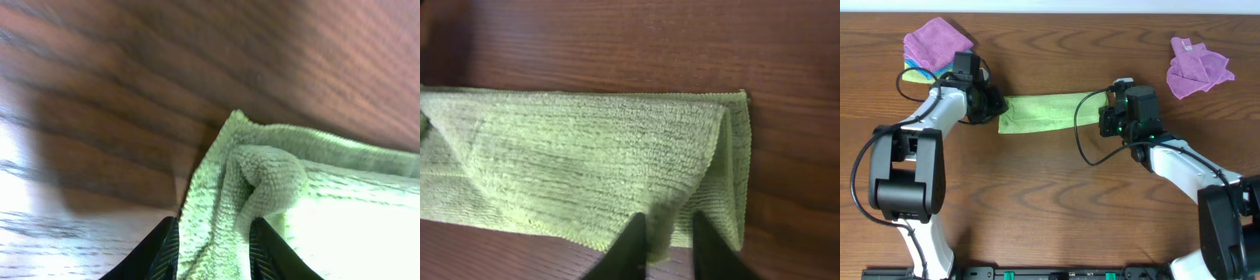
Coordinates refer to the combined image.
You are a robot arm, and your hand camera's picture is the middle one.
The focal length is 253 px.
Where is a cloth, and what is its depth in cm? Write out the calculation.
Position in the image: (597, 162)
Edge pixels: (582, 244), (585, 93)
Size in the image = sqrt((585 - 582)^2 + (244 - 93)^2) = 151 px
True size ≈ 9.8 cm
Depth = focal length * true size / size in the image = 253 * 9.8 / 151 = 16.4 cm
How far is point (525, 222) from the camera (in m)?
0.165
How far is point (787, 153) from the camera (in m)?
0.148
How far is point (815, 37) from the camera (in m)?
0.166
